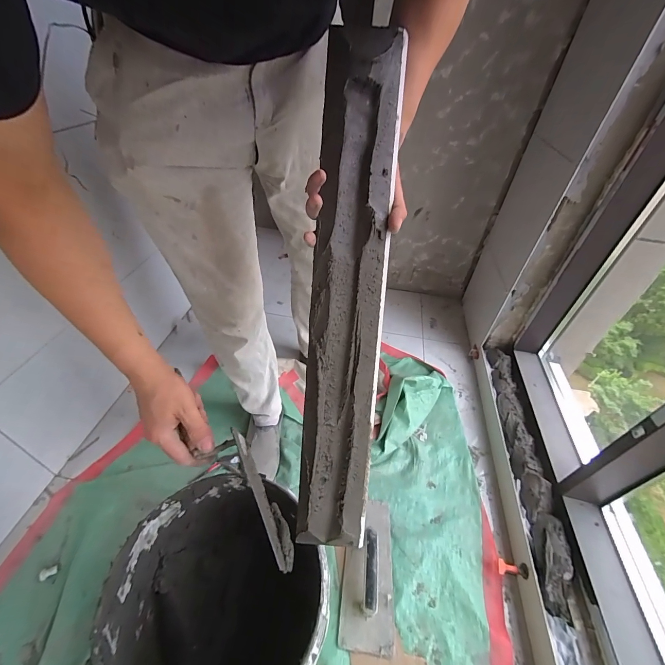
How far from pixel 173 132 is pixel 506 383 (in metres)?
1.194

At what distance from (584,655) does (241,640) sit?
2.304 ft

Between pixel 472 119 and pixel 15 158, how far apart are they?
4.293 feet

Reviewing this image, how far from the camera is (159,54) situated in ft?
1.436

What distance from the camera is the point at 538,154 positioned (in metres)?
1.067

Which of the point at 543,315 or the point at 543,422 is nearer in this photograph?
the point at 543,422

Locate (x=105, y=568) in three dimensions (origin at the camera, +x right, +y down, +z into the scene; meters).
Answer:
(-0.520, 0.540, 0.731)

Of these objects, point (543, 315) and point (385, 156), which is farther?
point (543, 315)

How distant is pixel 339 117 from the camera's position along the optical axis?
1.369ft

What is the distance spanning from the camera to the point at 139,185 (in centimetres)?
46.5

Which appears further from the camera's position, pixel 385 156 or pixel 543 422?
pixel 543 422

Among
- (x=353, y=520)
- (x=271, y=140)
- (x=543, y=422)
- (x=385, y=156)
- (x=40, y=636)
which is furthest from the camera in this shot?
(x=543, y=422)

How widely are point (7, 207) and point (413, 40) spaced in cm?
51.2

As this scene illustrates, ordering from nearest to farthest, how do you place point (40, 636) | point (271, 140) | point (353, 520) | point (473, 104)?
point (353, 520), point (271, 140), point (40, 636), point (473, 104)

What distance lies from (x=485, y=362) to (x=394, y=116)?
1.032 m

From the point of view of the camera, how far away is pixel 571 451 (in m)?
0.903

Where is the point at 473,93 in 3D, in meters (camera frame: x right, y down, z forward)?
(0.485, -0.819, 1.096)

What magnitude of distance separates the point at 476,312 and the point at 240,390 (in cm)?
103.8

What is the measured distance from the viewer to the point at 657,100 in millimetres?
734

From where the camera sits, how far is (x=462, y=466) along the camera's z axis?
0.979 m

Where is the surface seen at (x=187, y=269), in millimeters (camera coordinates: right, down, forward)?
(-281, -121, 617)

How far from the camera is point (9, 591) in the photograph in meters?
0.694

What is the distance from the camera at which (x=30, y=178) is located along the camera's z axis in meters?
0.325
